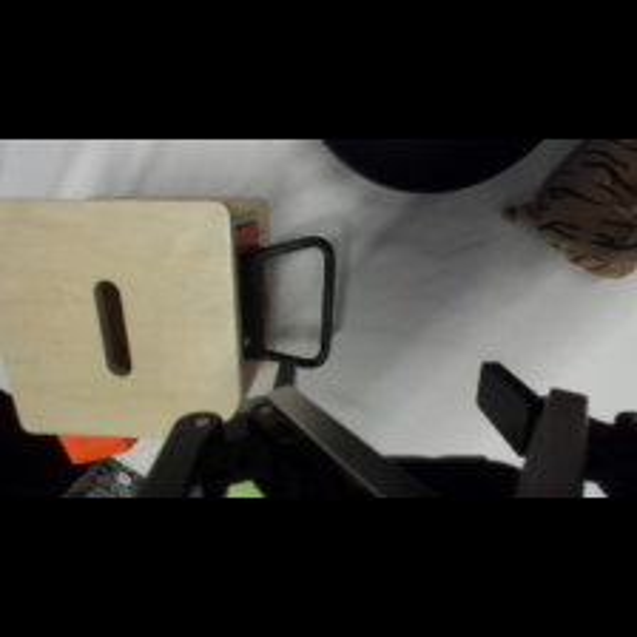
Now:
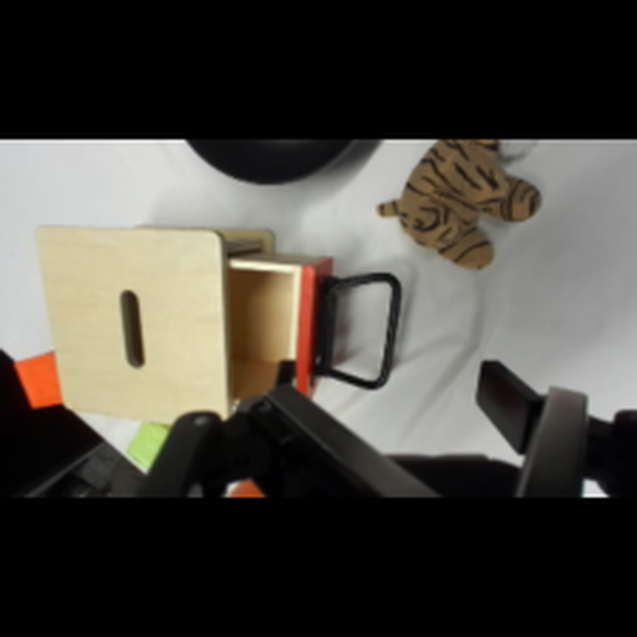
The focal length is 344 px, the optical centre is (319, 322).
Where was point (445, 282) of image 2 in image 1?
[566, 289]
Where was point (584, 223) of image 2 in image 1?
out of view
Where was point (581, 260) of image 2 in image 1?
out of view
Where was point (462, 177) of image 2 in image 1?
out of view
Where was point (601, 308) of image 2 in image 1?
out of view
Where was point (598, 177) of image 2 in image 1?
out of view
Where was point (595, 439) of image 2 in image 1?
on the gripper
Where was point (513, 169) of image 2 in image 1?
out of view
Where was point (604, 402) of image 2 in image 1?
out of view
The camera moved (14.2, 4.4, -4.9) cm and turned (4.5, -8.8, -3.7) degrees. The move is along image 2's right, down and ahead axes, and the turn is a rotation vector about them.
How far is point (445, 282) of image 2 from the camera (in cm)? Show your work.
In image 1: (566, 289)
Lens distortion: small
Without the rotation = (566, 289) rotated by (-4.5, 8.8, 3.7) degrees = (657, 333)
Disparity in x = 657 - 445 = 212 px
Pixels from centre = 657 - 319 = 338 px
Depth = (focal length * move right - pixels from centre * move ahead) / disparity = (344 * 14.2 - 338 * (-4.9)) / 212 = (4884.8 - (-1656.2)) / 212 = 6541 / 212 = 30.9 cm
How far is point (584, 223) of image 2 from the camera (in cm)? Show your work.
In image 1: out of view, so can't triangulate
Depth: about 27.4 cm
